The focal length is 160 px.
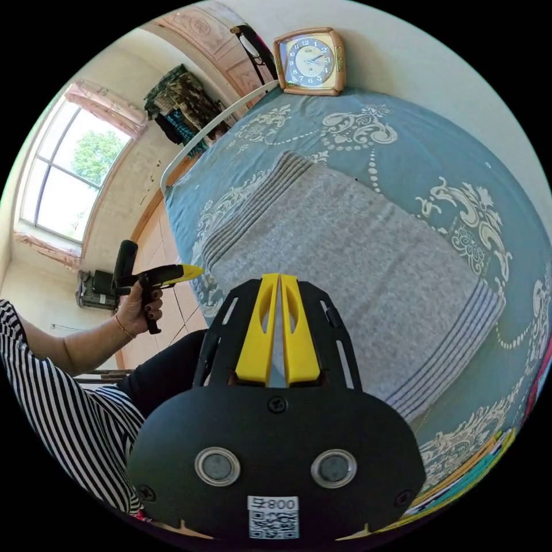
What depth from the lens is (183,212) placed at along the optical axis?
1.697 ft

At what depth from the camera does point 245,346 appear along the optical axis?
0.069m

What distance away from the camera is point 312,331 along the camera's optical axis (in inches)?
3.03

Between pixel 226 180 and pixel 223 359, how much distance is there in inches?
21.45

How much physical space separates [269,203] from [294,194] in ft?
0.198

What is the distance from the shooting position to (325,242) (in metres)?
0.252

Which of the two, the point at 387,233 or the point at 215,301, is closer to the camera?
the point at 387,233

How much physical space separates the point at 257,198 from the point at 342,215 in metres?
0.209

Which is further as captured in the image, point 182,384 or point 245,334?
point 182,384

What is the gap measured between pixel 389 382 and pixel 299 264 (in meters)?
0.229

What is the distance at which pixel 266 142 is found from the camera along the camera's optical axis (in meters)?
0.416

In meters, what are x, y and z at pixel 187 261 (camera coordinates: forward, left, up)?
(0.433, 0.268, 0.056)

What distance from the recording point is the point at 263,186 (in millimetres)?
350

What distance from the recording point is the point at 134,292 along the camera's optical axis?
0.216 m

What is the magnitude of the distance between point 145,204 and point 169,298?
2.024 metres

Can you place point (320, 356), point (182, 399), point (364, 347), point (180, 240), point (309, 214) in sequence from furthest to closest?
1. point (180, 240)
2. point (309, 214)
3. point (364, 347)
4. point (320, 356)
5. point (182, 399)

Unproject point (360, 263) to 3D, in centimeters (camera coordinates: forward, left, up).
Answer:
(22.0, -12.3, 2.5)

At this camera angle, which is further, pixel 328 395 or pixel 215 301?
pixel 215 301

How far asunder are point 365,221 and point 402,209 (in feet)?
0.252

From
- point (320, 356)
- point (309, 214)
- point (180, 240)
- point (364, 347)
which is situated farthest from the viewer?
point (180, 240)

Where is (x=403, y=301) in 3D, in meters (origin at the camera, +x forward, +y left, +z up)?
(0.185, -0.179, -0.029)

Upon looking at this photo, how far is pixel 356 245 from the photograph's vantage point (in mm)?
227

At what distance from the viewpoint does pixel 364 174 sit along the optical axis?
0.265 metres
